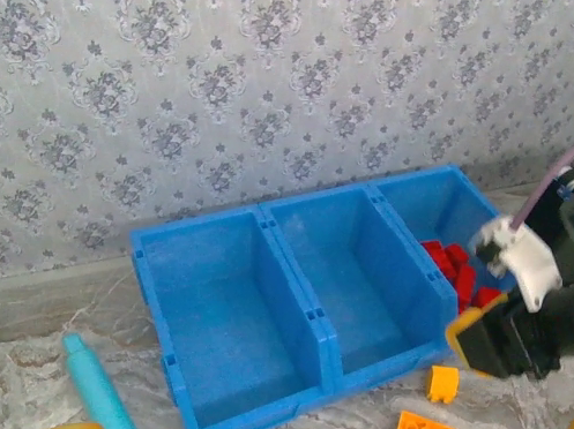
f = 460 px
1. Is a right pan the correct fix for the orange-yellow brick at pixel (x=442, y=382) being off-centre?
yes
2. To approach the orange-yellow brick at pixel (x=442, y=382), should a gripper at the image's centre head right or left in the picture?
right
